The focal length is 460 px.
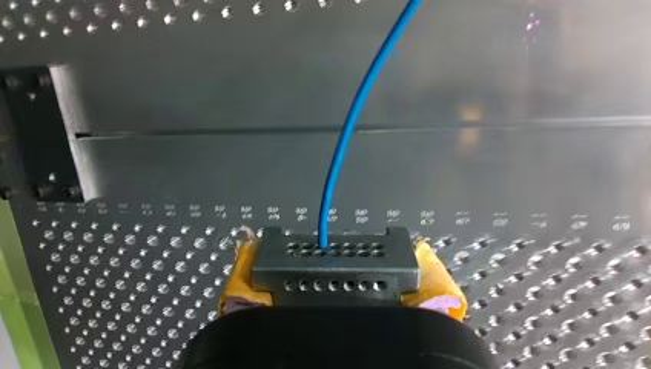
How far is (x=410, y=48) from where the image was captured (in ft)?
0.807

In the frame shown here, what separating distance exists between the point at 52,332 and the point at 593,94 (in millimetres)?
450

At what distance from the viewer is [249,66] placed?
0.907ft

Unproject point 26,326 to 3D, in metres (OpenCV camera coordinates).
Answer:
(-0.272, 0.117, 0.420)

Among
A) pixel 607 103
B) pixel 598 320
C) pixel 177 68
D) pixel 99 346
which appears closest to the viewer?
pixel 607 103

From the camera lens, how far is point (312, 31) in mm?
258

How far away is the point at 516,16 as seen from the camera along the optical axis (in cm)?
22.7

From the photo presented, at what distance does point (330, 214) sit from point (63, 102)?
204mm

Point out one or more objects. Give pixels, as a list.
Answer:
- grey connector block [335,260]
- blue cable [349,131]

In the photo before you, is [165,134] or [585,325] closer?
[585,325]

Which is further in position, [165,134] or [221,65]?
[165,134]

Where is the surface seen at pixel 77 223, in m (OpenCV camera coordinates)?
(-0.194, 0.020, 0.361)

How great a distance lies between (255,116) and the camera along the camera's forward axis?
0.286 m

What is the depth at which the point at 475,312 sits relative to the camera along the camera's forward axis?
11.17 inches

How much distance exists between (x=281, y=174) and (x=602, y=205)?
181mm

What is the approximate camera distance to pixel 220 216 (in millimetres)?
318

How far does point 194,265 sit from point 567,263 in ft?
0.803

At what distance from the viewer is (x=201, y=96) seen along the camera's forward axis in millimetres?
293
